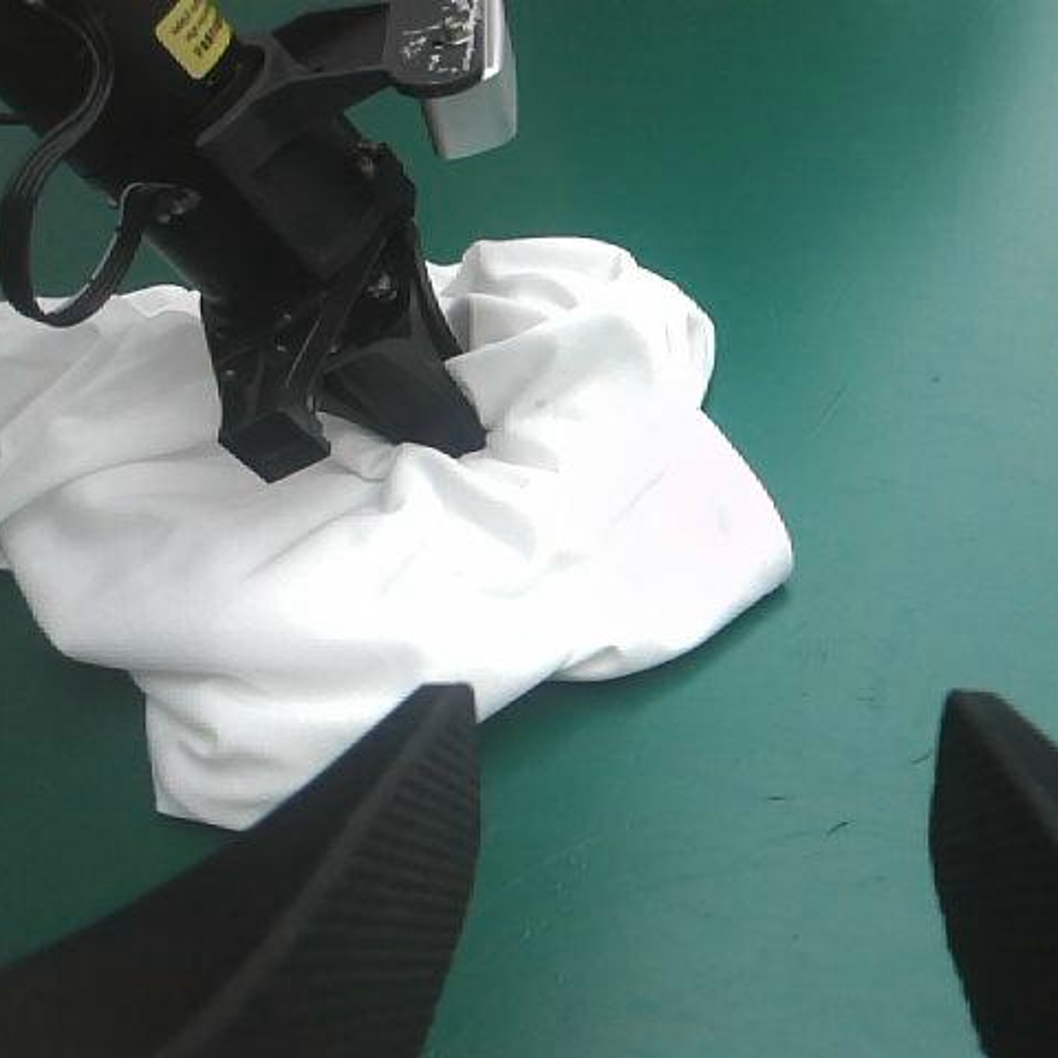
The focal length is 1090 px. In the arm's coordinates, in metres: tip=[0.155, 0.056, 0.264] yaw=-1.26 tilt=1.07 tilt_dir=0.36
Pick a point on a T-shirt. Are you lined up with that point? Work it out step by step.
T-shirt: pixel (545, 554)
Where the gripper would land if it went straight down: below the image
Error right in the image ~ -0.060 m
Error up in the image ~ 0.149 m
Image right, in the arm's axes = (cos(yaw), sin(yaw)) = (cos(-1.26), sin(-1.26)) = (0.306, -0.952)
Image up, in the arm's axes = (-sin(yaw), cos(yaw)) = (0.952, 0.306)
Move = error right * image right + error up * image up = -0.060 * (0.306, -0.952) + 0.149 * (0.952, 0.306) = (0.123, 0.103) m
Goal = tip + move = (0.155, 0.056) + (0.123, 0.103) = (0.278, 0.159) m
Distance to move = sqrt(0.123**2 + 0.103**2) = 0.160 m
Lined up (within 0.02 m)? 0.160 >= 0.02, so no
